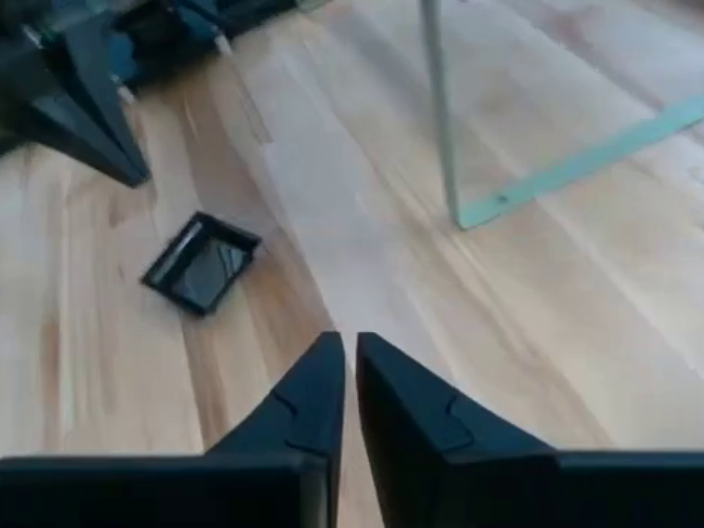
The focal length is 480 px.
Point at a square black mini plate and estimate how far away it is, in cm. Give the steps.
Location: (196, 269)
Endpoints: (172, 300), (231, 225)
Apparent size = sqrt((231 - 172)**2 + (300 - 225)**2) = 95 px
Real size ~ 6.2 cm
Distance = focal length * real size / apparent size = 480 * 6.2 / 95 = 31.3 cm
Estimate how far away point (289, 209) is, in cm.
32.5
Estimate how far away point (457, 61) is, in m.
0.356
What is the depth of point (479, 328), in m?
0.241
